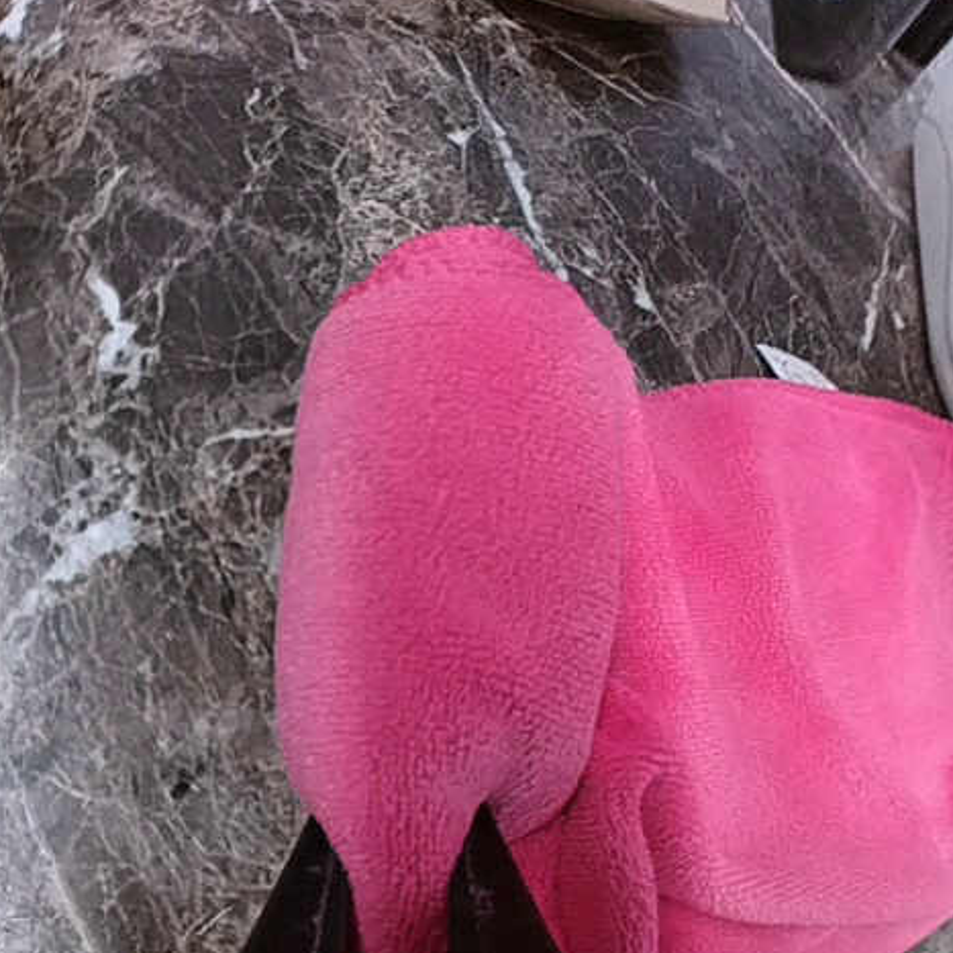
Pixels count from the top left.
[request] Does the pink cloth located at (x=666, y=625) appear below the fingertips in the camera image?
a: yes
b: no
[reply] b
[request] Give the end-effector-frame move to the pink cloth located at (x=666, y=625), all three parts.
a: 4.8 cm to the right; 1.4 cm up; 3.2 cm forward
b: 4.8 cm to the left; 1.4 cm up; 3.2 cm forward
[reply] a
